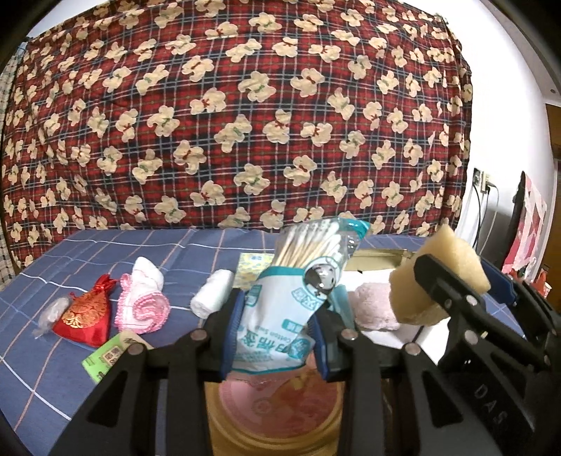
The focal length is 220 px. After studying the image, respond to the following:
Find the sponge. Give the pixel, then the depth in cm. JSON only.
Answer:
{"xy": [412, 295], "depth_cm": 11.3}

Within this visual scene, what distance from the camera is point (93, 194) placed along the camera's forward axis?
0.399 metres

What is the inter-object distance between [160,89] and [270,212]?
0.388 meters

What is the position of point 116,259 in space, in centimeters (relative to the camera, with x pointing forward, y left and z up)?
(32.3, 29.6, -3.6)

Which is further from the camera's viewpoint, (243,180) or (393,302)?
(243,180)

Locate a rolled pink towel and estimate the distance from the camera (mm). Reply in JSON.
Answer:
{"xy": [143, 305], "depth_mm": 186}

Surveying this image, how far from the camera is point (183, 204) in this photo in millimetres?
449

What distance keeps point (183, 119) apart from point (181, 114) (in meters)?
0.011

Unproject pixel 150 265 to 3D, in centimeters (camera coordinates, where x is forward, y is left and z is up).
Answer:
(24.7, 16.3, -3.4)

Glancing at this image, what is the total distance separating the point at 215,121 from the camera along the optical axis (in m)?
0.379

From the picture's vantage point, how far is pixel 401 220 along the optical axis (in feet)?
1.837

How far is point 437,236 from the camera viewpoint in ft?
0.343

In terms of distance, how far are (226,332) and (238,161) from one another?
408 mm

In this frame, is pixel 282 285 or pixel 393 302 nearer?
pixel 282 285

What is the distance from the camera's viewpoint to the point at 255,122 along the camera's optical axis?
15.55 inches

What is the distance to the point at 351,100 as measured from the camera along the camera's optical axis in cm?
40.7

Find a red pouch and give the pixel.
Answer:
(86, 315)

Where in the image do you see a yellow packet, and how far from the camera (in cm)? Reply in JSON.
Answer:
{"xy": [254, 266], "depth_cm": 25.0}

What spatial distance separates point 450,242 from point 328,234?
78 mm

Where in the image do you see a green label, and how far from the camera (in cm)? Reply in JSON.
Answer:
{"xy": [108, 357], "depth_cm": 12.3}

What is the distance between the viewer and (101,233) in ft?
1.374

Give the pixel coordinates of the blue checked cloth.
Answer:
(70,368)
